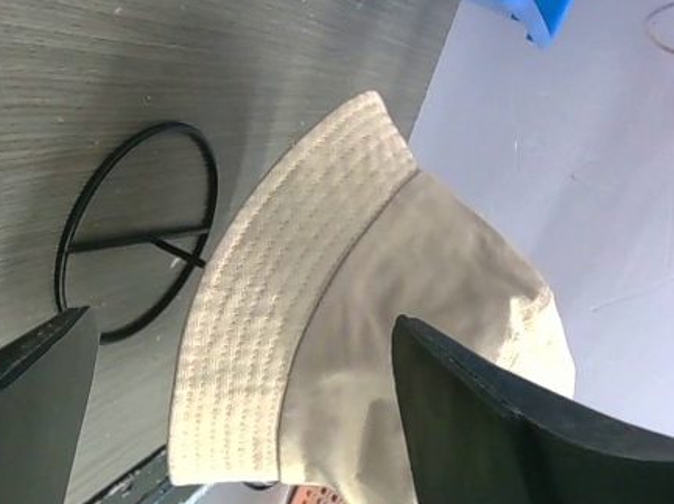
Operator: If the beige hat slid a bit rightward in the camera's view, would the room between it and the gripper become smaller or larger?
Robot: larger
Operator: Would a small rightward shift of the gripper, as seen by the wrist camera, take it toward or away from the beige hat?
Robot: toward
